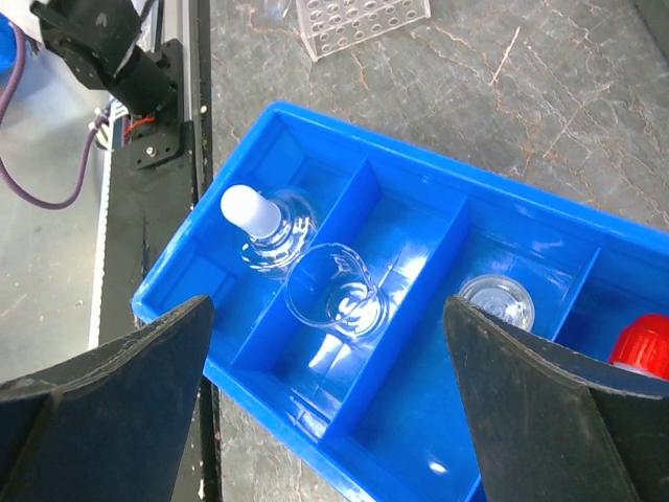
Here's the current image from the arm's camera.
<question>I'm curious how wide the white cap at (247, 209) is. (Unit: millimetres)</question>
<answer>26 millimetres.</answer>
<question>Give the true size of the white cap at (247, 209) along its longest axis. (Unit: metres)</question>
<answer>0.047 metres.</answer>
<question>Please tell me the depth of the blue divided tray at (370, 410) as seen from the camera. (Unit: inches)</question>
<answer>11.7 inches.</answer>
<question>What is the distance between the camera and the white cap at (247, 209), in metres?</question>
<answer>0.275 metres.</answer>
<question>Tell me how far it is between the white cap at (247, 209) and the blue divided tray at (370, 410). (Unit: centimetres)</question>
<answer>16.8 centimetres.</answer>
